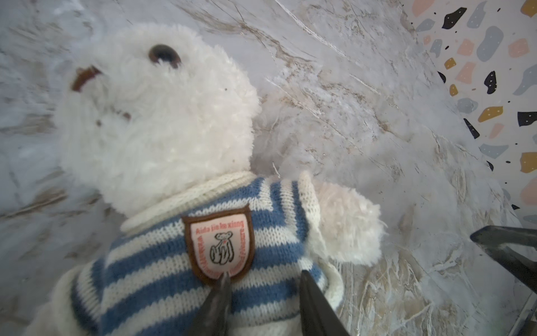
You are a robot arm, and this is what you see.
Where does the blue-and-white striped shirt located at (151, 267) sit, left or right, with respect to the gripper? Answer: left
